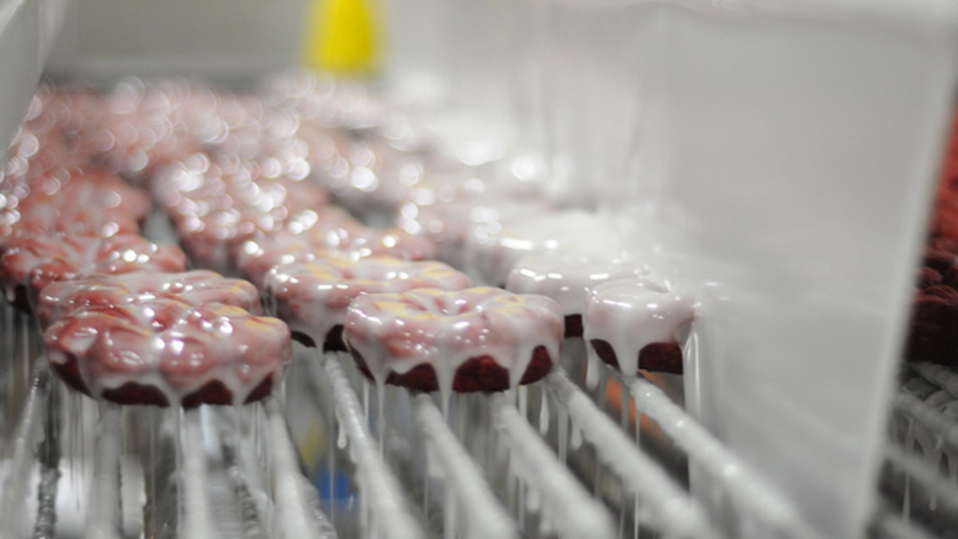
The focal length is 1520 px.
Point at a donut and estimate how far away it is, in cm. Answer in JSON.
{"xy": [168, 352], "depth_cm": 51.4}
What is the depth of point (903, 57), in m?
0.425
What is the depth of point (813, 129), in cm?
46.3
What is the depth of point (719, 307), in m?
0.526
